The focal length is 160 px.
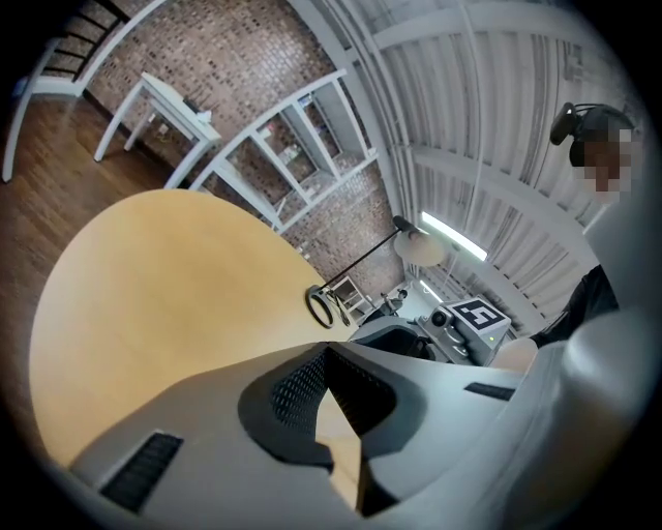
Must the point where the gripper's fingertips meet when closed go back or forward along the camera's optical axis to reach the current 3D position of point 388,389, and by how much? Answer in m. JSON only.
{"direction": "back", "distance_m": 0.053}

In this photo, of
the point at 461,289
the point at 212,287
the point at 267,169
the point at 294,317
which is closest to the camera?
the point at 212,287

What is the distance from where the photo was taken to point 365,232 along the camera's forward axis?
10.707 ft

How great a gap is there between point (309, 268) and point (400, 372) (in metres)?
0.78

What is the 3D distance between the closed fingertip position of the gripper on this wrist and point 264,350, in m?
0.18

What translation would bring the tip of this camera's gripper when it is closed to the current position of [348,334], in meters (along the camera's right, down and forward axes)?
(0.075, 0.245, 0.493)

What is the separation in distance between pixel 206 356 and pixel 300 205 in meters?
2.34

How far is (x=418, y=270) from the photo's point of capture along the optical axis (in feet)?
16.30

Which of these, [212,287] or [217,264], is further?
[217,264]

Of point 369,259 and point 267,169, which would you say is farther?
point 369,259

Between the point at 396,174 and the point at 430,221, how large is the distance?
1028mm

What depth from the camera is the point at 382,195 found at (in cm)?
280.0

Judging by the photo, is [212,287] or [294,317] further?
[294,317]

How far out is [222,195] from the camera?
65.44 inches

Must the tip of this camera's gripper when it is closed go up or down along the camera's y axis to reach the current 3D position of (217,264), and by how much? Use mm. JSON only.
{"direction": "up", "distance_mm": 48}

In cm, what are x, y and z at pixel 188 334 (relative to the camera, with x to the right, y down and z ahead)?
(-16.2, 8.5, 13.7)

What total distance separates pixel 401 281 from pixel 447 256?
100.72 inches

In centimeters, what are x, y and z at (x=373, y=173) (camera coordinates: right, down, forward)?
(78.9, -151.0, 241.1)

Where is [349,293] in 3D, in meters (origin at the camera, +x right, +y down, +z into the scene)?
(0.642, 0.950, 4.615)

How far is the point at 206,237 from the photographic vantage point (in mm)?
275

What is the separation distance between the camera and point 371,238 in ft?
11.45

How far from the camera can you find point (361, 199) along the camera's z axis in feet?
8.78

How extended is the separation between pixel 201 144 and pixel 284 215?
1491 millimetres

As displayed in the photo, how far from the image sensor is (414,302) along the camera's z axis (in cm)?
512.4

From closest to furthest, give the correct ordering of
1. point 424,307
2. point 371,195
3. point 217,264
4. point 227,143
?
point 217,264 < point 227,143 < point 371,195 < point 424,307

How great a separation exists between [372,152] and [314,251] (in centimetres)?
192.6

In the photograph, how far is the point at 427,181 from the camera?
2397 mm
